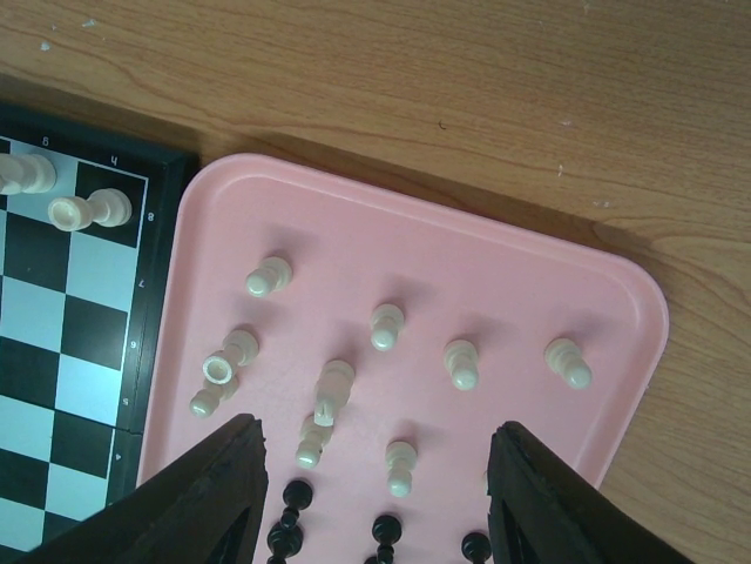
The left/right displacement of the pawn located at 108,208 relative to the tool tip is 116 mm left.
Counting only the direction the gripper points, the pawn located at 108,208 is ahead of the jaw tips by 113 mm.
The lateral shift required before the jaws line up with the board located at 82,293 is 141 mm left.
The distance separating the pink tray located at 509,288 from the fingertips is 131 mm.
Along the tool axis, the board located at 82,293 sits beyond the tool tip by 117 mm.
